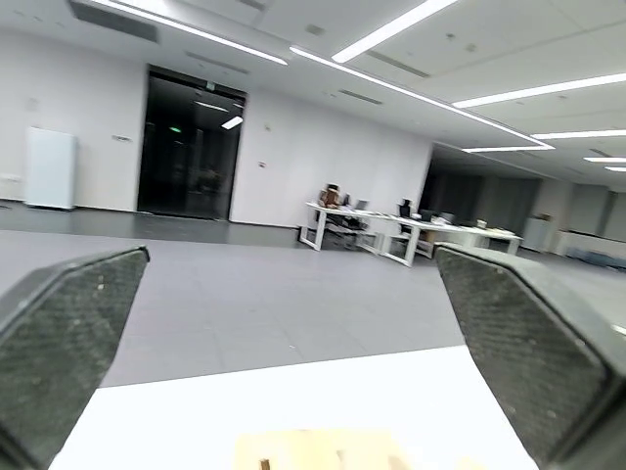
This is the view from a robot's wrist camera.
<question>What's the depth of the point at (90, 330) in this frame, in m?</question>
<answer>0.081</answer>
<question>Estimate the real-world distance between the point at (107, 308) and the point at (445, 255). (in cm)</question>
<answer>10.7</answer>
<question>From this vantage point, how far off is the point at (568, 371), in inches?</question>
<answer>2.6</answer>
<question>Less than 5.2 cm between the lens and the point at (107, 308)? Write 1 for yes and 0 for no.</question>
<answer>0</answer>
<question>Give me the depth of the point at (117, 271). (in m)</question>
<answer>0.090</answer>
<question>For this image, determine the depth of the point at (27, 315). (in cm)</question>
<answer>6.5</answer>
